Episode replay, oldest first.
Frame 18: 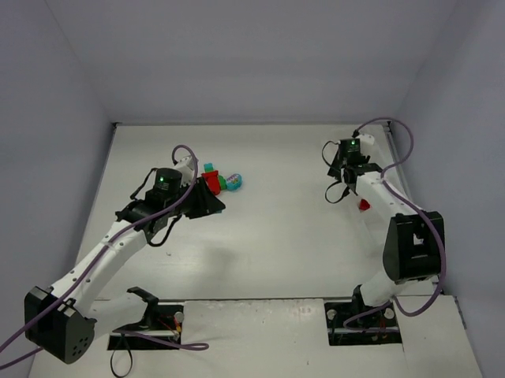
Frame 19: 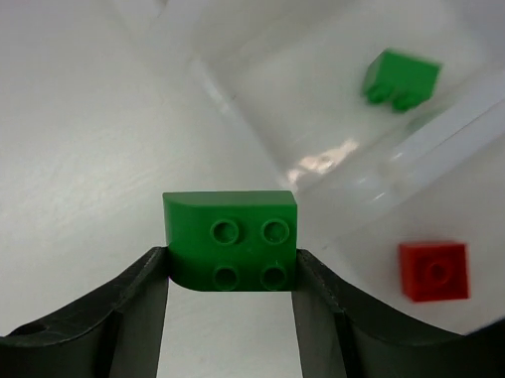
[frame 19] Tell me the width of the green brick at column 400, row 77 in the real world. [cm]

3.8

